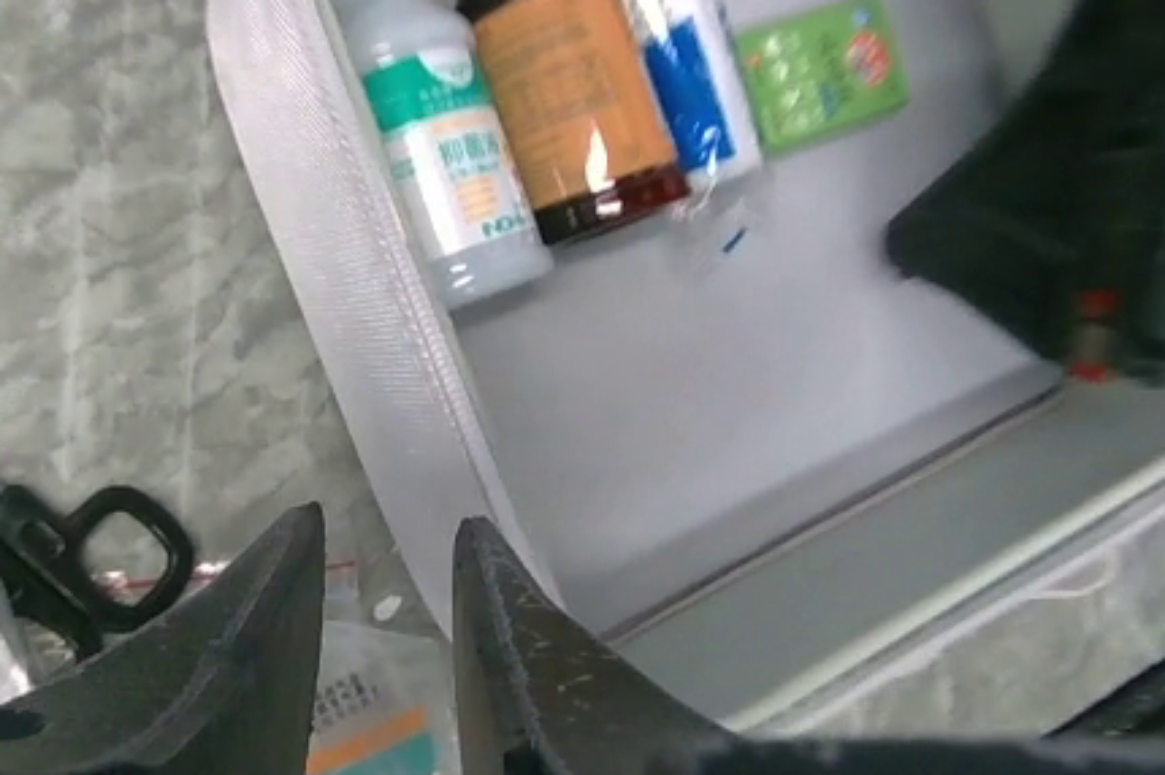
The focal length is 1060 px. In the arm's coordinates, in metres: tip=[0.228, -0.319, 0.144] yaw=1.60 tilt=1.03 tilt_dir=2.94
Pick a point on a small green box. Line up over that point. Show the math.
Small green box: pixel (822, 66)
Going straight down, the gripper lands at: (232, 528)
Gap right in the image ≈ 0.160 m
Gap up in the image ≈ 0.133 m
Image right, in the arm's axes = (cos(yaw), sin(yaw)) = (cos(1.60), sin(1.60)) = (-0.029, 1.000)
Image up, in the arm's axes = (-sin(yaw), cos(yaw)) = (-1.000, -0.029)
Move = gap right * image right + gap up * image up = 0.160 * (-0.029, 1.000) + 0.133 * (-1.000, -0.029) = (-0.138, 0.156) m
New position = tip + move = (0.228, -0.319) + (-0.138, 0.156) = (0.090, -0.163) m
Length of the move = sqrt((-0.138)^2 + 0.156^2) = 0.208 m
Already lined up (within 0.02 m)? 0.208 >= 0.02, so no
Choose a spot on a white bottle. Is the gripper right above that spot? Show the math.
White bottle: pixel (413, 50)
Going straight down, the gripper lands at: (232, 528)
Gap right in the image ≈ 0.028 m
Gap up in the image ≈ 0.106 m
Image right, in the arm's axes = (cos(yaw), sin(yaw)) = (cos(1.60), sin(1.60)) = (-0.029, 1.000)
Image up, in the arm's axes = (-sin(yaw), cos(yaw)) = (-1.000, -0.029)
Move = gap right * image right + gap up * image up = 0.028 * (-0.029, 1.000) + 0.106 * (-1.000, -0.029) = (-0.107, 0.025) m
New position = tip + move = (0.228, -0.319) + (-0.107, 0.025) = (0.121, -0.294) m
Length of the move = sqrt((-0.107)^2 + 0.025^2) = 0.110 m
Lined up (within 0.02 m)? 0.110 >= 0.02, so no
